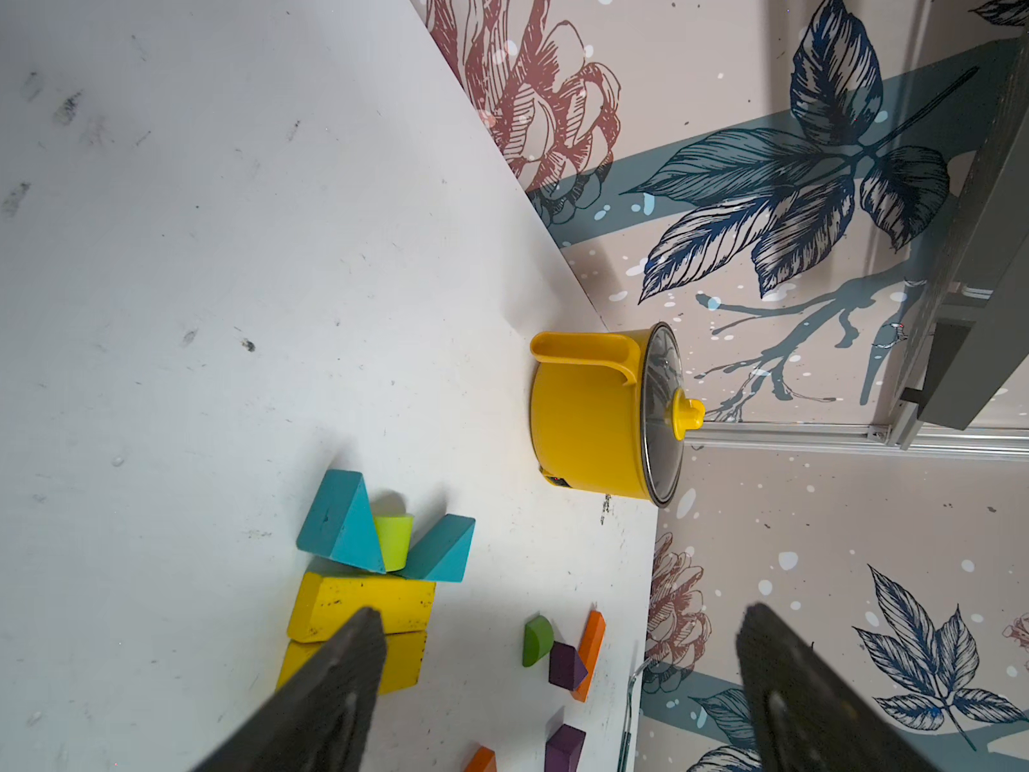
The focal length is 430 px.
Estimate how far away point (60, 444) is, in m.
0.156
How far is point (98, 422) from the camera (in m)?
0.165
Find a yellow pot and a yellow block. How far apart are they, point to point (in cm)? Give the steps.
Yellow pot: pixel (611, 413), depth ≈ 38.5 cm
Yellow block: pixel (333, 596), depth ≈ 23.1 cm
Gap in the image plane ≈ 18.5 cm
Depth gap = 38.5 - 23.1 = 15.4 cm
Distance = √(gap in the image plane² + depth gap²) = √(18.5² + 15.4²) = 24.1 cm
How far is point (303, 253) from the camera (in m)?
0.236
